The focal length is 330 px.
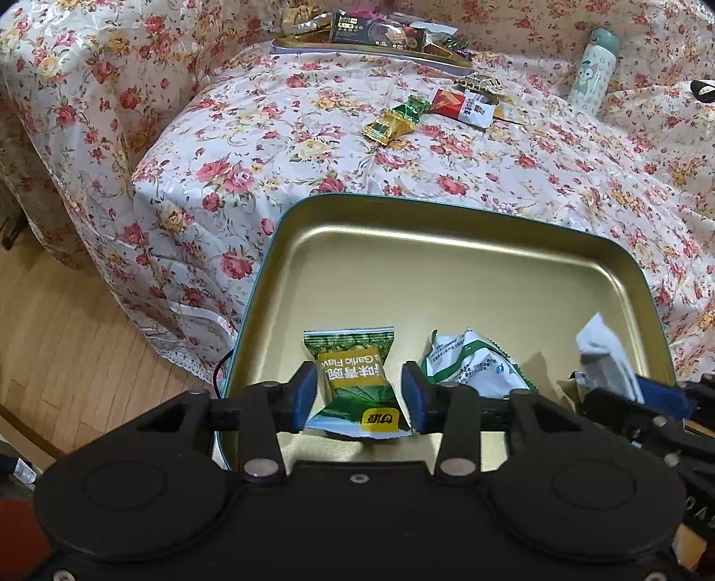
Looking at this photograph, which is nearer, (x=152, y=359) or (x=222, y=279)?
(x=222, y=279)

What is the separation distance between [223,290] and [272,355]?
127 millimetres

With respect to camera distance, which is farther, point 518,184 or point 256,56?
point 256,56

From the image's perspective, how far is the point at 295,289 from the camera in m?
0.227

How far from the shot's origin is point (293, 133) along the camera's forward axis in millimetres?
288

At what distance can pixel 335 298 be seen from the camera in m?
0.226

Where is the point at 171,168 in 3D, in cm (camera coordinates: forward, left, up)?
(25.1, 17.1, 11.0)

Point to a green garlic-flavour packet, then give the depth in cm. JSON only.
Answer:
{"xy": [355, 376], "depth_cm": 17.0}

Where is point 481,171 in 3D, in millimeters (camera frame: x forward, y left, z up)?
(287, -114, 113)

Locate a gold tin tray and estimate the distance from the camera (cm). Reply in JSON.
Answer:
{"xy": [447, 277], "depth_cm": 24.0}

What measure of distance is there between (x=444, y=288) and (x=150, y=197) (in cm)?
26.0

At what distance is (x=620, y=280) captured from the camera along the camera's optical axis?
24.2cm

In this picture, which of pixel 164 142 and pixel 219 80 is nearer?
pixel 164 142

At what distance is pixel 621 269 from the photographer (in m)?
0.238

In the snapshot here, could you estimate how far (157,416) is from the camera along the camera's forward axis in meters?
0.075

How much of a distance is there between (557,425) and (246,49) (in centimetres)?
60.5

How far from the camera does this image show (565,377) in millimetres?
201

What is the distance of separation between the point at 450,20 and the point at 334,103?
0.380 m

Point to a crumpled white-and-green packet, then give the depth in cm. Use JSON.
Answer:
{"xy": [474, 364], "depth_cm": 16.3}

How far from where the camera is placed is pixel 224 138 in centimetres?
27.3
